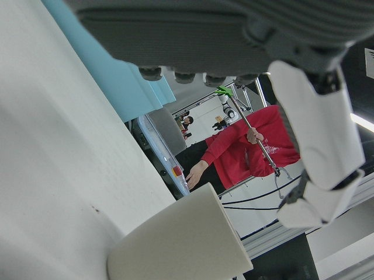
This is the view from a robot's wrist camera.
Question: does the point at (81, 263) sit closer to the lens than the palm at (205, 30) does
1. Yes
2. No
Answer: 2.

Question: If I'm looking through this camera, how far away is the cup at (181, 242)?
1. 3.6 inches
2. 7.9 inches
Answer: 2.

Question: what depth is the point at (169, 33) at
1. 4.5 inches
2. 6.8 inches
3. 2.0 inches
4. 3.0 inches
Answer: 4.

